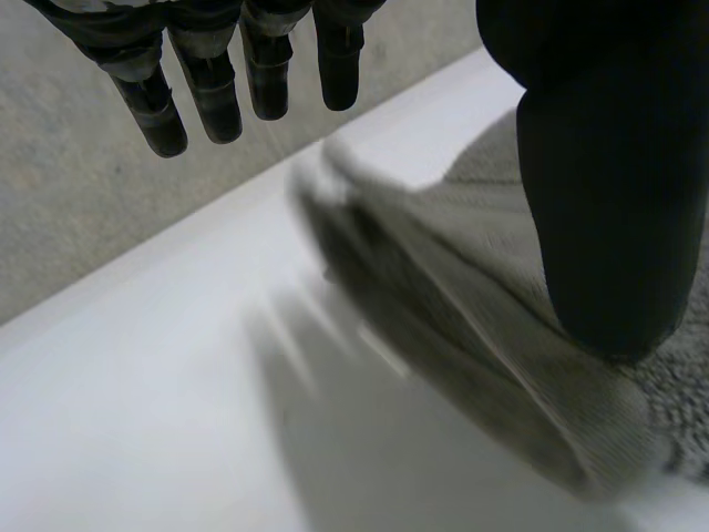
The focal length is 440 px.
Input: Locate a white table and estimate the distance from the camera (centimeters).
Output: (143,421), 31.3 cm
Input: How far apart are the spot at (284,195) and the spot at (182,284) in real space, point to point? Reply in plain English.
Output: Looks like 16.5 cm.
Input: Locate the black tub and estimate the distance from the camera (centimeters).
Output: This photo doesn't show any black tub.
